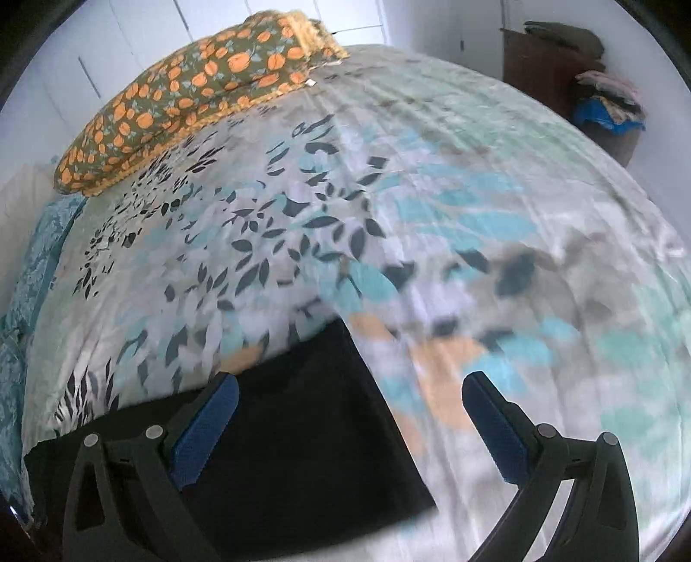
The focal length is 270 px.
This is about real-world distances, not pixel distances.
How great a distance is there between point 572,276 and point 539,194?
0.089 metres

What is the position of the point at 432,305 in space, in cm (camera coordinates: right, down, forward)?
(5.4, 0.5, 16.5)

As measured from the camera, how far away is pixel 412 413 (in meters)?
0.138

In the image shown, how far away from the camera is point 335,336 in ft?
0.557

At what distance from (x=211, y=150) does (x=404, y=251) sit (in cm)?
43.1

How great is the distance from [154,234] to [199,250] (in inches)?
5.38

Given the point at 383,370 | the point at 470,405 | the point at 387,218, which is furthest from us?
the point at 387,218

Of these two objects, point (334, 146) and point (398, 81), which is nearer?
point (334, 146)

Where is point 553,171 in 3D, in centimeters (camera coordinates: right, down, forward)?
(21.6, -13.3, 19.5)

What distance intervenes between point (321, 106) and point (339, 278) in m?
0.350

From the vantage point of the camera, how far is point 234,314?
7.76 inches

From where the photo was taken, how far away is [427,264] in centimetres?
18.0

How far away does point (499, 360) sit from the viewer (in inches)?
5.45

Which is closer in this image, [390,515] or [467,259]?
[390,515]

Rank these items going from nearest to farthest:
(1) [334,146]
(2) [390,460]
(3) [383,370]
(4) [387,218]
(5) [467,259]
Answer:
1. (2) [390,460]
2. (3) [383,370]
3. (5) [467,259]
4. (4) [387,218]
5. (1) [334,146]

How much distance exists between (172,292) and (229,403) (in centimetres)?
19.1

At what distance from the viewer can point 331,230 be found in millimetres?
214

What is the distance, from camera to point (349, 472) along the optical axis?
0.421ft

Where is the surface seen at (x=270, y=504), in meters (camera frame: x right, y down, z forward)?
(-0.050, 0.130, 0.124)

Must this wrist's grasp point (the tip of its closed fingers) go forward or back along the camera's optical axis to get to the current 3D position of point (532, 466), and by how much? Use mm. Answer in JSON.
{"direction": "back", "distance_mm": 79}

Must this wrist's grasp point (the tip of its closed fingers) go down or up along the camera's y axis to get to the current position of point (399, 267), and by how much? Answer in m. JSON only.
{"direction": "up", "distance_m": 0.057}

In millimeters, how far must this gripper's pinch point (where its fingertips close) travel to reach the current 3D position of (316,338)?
49

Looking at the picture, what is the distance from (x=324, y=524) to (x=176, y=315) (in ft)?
0.698

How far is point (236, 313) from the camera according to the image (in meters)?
0.197

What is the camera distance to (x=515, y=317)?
0.482 feet

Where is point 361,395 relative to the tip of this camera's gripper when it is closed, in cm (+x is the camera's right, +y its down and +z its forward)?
(0.6, 2.1, 2.0)

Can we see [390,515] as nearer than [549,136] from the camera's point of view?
Yes
